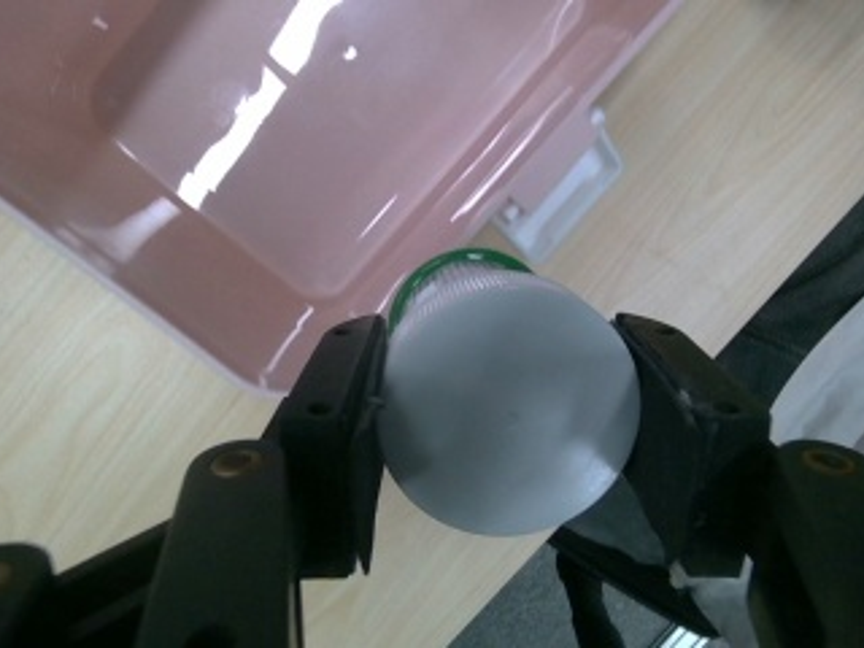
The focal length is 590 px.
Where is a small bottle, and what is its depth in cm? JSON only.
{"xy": [506, 403], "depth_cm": 8.9}
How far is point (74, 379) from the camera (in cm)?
28.6
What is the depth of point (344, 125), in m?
0.277
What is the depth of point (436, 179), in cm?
28.9
